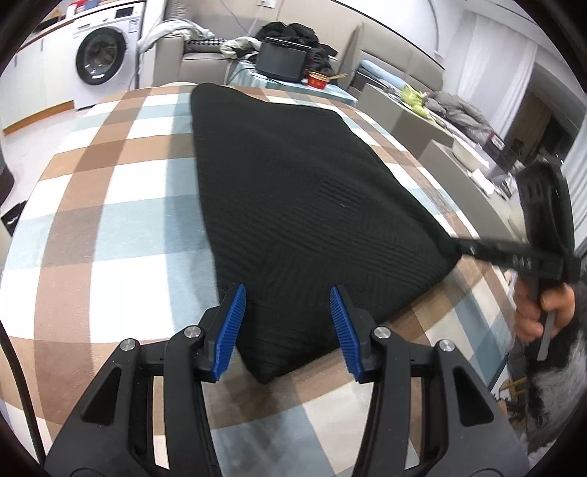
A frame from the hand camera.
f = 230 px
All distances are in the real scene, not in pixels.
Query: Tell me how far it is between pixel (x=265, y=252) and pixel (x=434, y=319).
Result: ~20.3 centimetres
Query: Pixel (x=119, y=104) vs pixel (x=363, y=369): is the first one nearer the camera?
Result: Nope
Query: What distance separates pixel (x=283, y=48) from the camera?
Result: ~101.3 centimetres
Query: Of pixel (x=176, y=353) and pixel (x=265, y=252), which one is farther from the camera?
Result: Pixel (x=265, y=252)
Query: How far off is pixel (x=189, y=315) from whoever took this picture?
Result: ~14.6 centimetres
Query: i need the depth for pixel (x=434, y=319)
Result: ~20.0 centimetres
